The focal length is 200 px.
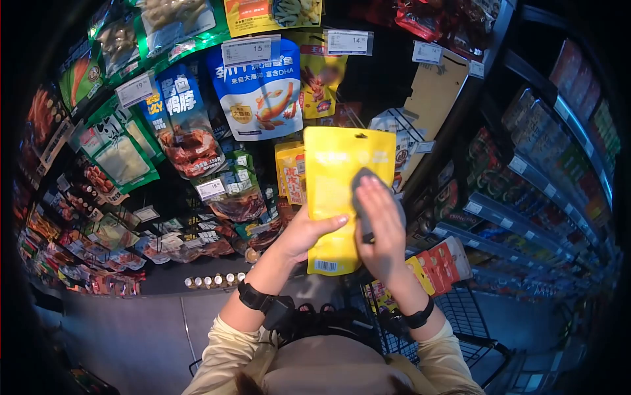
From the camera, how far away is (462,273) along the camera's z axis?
0.579 metres

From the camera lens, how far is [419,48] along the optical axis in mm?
250

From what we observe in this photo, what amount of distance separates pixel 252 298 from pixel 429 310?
30.5cm

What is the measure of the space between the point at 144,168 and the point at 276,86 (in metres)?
0.385

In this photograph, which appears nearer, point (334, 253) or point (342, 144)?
point (342, 144)

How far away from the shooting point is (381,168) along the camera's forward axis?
31.5 cm

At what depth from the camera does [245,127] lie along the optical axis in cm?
41.5

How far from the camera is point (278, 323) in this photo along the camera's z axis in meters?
0.277

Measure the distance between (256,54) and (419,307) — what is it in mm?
470

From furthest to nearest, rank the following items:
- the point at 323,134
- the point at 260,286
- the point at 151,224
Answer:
the point at 151,224 > the point at 260,286 > the point at 323,134

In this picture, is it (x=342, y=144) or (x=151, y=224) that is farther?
(x=151, y=224)

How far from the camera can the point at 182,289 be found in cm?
119.3

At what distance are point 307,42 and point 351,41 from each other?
0.607 ft

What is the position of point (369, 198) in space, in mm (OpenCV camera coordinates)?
(65, -1, 272)

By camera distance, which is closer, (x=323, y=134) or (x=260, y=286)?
(x=323, y=134)

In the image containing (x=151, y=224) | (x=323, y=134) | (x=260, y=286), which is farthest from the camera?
(x=151, y=224)

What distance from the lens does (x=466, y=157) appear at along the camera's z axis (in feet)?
2.089

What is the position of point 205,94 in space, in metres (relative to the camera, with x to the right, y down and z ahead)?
(-0.281, -0.253, 0.380)

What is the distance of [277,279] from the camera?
0.997 feet

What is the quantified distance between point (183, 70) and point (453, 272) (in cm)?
97.5

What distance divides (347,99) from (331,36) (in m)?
0.436

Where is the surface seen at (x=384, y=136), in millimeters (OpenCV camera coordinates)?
(102, -102, 309)

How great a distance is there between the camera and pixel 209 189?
16.48 inches
